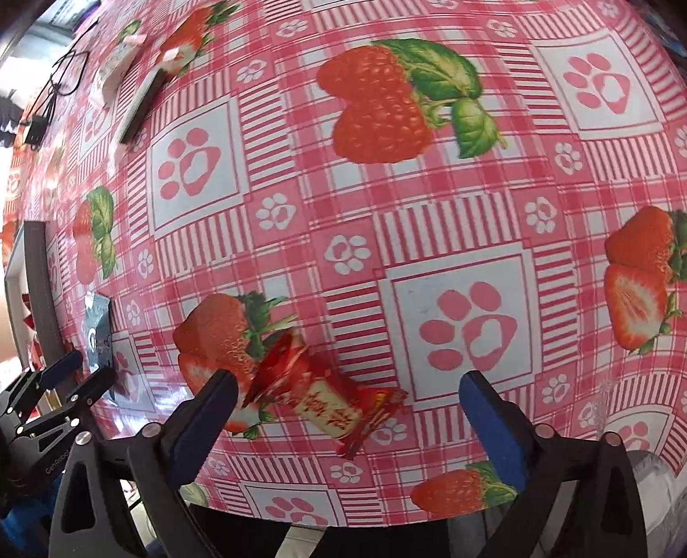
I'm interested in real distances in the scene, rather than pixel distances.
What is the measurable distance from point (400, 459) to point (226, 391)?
9.9 centimetres

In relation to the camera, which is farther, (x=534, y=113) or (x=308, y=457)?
(x=308, y=457)

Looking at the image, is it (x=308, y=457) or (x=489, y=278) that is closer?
(x=489, y=278)

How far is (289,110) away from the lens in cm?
12.1

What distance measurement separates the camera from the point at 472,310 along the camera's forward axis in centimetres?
11.4

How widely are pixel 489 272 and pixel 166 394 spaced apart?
20.7cm

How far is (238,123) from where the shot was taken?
126mm

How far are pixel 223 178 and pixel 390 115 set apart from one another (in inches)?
3.52

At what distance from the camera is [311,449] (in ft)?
0.44

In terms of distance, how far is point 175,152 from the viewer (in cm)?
13.4

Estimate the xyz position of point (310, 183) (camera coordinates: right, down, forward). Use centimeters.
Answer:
(-1.5, -4.4, 12.2)

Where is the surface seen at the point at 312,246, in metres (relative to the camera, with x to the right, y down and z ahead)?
(-0.014, -0.014, 0.124)

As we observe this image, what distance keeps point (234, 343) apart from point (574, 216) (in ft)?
0.61

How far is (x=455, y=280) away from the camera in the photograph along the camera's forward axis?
11.4 centimetres

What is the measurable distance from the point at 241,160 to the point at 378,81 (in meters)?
0.08

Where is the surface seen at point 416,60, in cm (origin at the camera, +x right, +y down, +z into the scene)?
(3.7, -11.4, 10.8)

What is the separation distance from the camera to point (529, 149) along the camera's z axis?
0.335ft

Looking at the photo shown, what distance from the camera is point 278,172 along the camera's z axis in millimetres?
124

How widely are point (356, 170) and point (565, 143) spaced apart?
0.372 feet

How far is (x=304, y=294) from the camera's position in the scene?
0.415 feet
